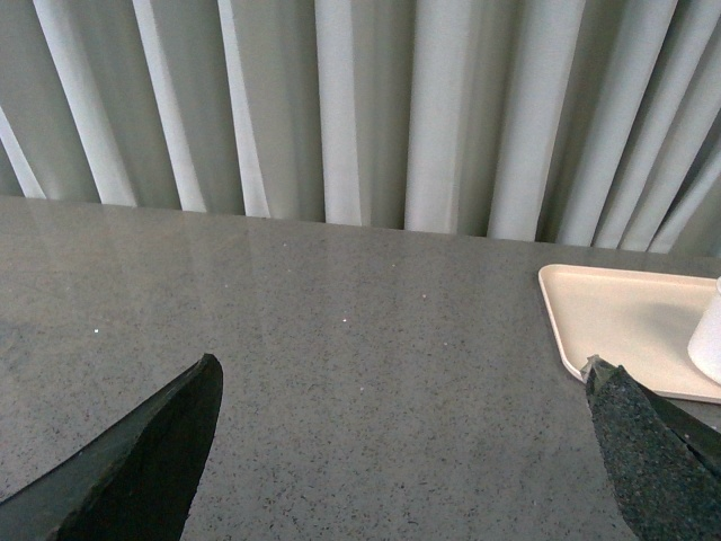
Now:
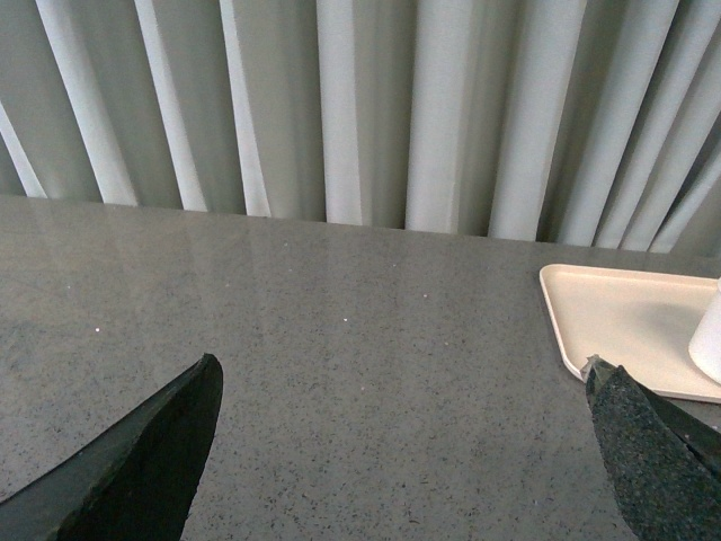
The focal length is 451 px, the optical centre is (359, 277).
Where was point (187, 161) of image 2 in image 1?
[186, 162]
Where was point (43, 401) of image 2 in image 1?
[41, 403]
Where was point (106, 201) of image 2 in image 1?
[105, 202]
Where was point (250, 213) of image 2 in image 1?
[249, 214]
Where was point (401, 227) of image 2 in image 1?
[400, 227]
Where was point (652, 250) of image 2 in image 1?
[652, 250]
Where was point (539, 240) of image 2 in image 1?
[538, 240]
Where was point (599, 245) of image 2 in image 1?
[599, 245]
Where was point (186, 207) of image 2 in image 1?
[185, 208]
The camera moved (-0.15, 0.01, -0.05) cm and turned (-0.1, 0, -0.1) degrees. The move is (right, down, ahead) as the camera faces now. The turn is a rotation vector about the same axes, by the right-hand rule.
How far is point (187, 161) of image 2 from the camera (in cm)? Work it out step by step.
In image 1: (186, 162)
Lens distortion: small
Corrected for the turn = (186, 162) rotated by (0.1, 0, 0.1) degrees = (186, 161)
Disparity in x = 186 - 187 = -1 px, too small to triangulate
Depth by eye ≈ 70.7 cm
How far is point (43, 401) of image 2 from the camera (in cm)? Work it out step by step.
In image 1: (41, 403)
Lens distortion: small
Corrected for the turn = (41, 403) rotated by (0.1, 0, 0.1) degrees = (41, 402)
Disparity in x = 41 - 43 = -2 px, too small to triangulate
Depth by eye ≈ 39.8 cm
